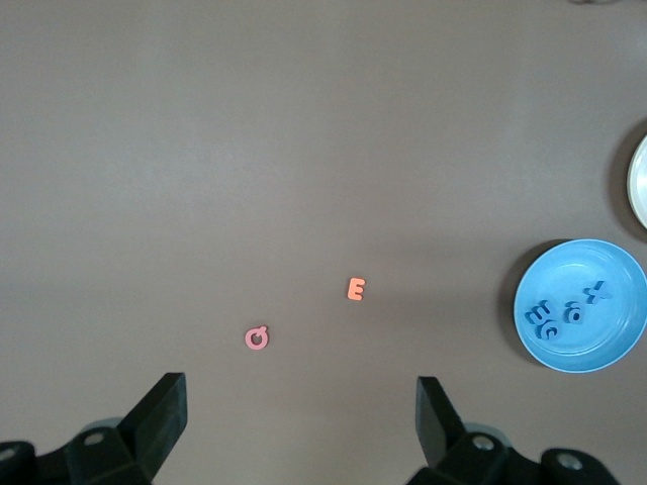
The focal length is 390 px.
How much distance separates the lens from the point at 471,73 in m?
0.545

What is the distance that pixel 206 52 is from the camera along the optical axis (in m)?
0.537

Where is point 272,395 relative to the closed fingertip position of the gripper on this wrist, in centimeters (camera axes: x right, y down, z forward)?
(-7.2, 16.4, 42.9)

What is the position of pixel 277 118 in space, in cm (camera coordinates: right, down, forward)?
(-6.9, -18.0, 54.9)

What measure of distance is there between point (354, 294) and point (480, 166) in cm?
25.8

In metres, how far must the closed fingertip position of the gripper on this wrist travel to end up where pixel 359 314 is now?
0.422

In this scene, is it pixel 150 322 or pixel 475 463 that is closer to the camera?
pixel 475 463

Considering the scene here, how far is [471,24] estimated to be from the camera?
538 mm

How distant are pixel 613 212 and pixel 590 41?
243mm

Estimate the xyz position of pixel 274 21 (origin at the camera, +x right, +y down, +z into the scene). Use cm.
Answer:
(-7.2, -30.9, 53.4)

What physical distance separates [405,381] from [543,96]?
1.506ft

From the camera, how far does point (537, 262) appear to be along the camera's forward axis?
1.831ft

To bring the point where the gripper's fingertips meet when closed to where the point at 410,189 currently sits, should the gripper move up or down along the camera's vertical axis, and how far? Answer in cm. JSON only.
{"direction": "up", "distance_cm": 14.5}

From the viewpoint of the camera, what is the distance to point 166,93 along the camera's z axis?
543 mm

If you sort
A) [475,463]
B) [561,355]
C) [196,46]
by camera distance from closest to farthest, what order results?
[475,463]
[196,46]
[561,355]

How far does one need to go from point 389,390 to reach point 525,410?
0.214m

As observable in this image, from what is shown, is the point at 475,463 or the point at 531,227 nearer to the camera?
the point at 475,463

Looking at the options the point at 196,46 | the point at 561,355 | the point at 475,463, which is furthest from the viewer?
the point at 561,355

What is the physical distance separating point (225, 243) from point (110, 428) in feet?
1.530

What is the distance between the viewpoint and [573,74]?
547mm

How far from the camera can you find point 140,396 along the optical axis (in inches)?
23.27

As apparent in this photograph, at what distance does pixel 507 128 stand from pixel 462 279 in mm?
225

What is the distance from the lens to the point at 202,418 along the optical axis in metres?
0.596

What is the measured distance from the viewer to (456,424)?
0.115 meters

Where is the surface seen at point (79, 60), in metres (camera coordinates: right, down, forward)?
(-0.342, -0.258, 0.536)

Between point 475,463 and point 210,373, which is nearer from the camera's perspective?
point 475,463

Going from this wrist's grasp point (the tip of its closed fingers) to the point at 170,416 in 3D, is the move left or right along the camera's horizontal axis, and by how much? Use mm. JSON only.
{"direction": "left", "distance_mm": 45}
